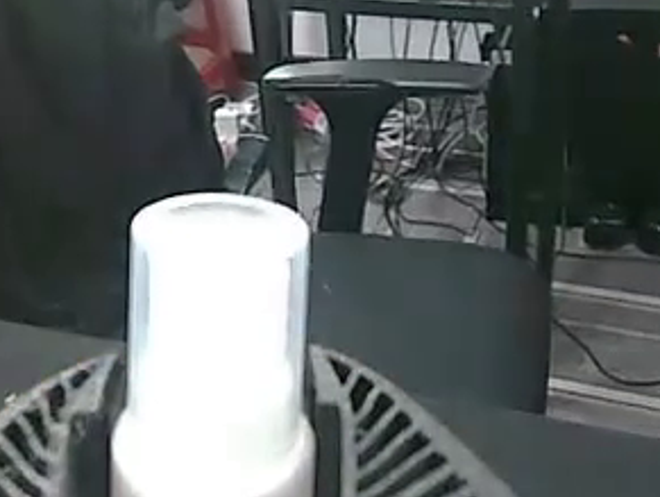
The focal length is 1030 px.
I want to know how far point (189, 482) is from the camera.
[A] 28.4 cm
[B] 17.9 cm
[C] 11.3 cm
C

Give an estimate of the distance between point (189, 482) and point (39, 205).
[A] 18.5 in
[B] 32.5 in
B

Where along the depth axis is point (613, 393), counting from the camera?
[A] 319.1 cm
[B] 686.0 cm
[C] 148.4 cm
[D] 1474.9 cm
C

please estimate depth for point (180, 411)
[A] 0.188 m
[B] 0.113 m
B

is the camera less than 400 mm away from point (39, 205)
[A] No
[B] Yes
A

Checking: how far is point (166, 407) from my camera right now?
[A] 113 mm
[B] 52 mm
A

